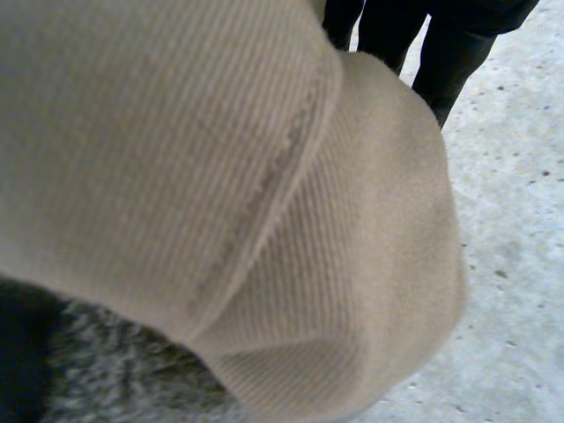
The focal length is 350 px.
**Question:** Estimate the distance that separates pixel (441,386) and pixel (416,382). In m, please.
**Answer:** 0.029 m

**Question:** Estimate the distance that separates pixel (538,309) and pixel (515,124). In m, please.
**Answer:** 0.240 m

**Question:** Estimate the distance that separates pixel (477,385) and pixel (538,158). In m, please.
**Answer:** 0.296 m

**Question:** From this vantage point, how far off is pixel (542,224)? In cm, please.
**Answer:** 42.7 cm

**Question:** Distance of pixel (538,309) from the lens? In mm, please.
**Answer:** 407 mm

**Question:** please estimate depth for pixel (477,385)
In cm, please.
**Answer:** 40.5 cm

